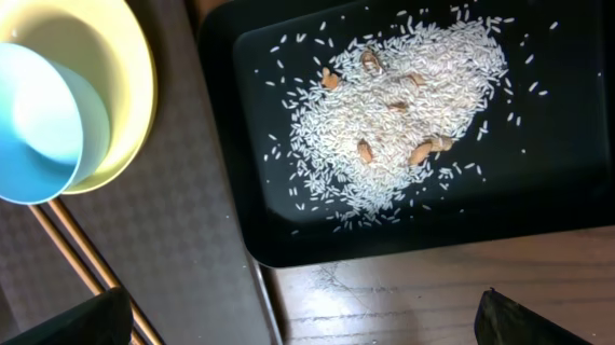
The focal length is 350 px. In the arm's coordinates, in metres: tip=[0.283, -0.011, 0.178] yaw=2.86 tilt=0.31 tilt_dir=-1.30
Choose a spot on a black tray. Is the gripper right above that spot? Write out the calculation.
Black tray: pixel (557, 188)
Going straight down, the gripper lands at: (339, 197)
Gap right in the picture ≈ 0.156 m
Gap up in the picture ≈ 0.012 m
Picture right, in the arm's axes = (cos(yaw), sin(yaw)) = (cos(2.86), sin(2.86)) = (-0.961, 0.278)
Picture up, in the arm's axes = (-sin(yaw), cos(yaw)) = (-0.278, -0.961)
Move = gap right × picture right + gap up × picture up = 0.156 × (-0.961, 0.278) + 0.012 × (-0.278, -0.961) = (-0.153, 0.032) m
Target = tip + move = (0.283, -0.011) + (-0.153, 0.032) = (0.130, 0.021) m
Distance to move = √((-0.153)² + 0.032²) = 0.156 m
Lined up (within 0.02 m)? 0.156 ≥ 0.02, so no
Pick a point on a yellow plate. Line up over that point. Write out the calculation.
Yellow plate: pixel (82, 32)
Going straight down, the gripper lands at: (339, 197)
Gap right in the picture ≈ -0.215 m
Gap up in the picture ≈ 0.134 m
Picture right, in the arm's axes = (cos(yaw), sin(yaw)) = (cos(2.86), sin(2.86)) = (-0.961, 0.278)
Picture up, in the arm's axes = (-sin(yaw), cos(yaw)) = (-0.278, -0.961)
Move = gap right × picture right + gap up × picture up = -0.215 × (-0.961, 0.278) + 0.134 × (-0.278, -0.961) = (0.169, -0.189) m
Target = tip + move = (0.283, -0.011) + (0.169, -0.189) = (0.452, -0.200) m
Distance to move = √(0.169² + (-0.189)²) = 0.254 m
Lined up before moving (within 0.02 m)? 0.254 ≥ 0.02, so no
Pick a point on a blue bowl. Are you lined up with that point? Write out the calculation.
Blue bowl: pixel (32, 116)
Going straight down, the gripper lands at: (339, 197)
Gap right in the picture ≈ -0.271 m
Gap up in the picture ≈ 0.065 m
Picture right, in the arm's axes = (cos(yaw), sin(yaw)) = (cos(2.86), sin(2.86)) = (-0.961, 0.278)
Picture up, in the arm's axes = (-sin(yaw), cos(yaw)) = (-0.278, -0.961)
Move = gap right × picture right + gap up × picture up = -0.271 × (-0.961, 0.278) + 0.065 × (-0.278, -0.961) = (0.242, -0.138) m
Target = tip + move = (0.283, -0.011) + (0.242, -0.138) = (0.525, -0.149) m
Distance to move = √(0.242² + (-0.138)²) = 0.279 m
Lined up (within 0.02 m)? 0.279 ≥ 0.02, so no
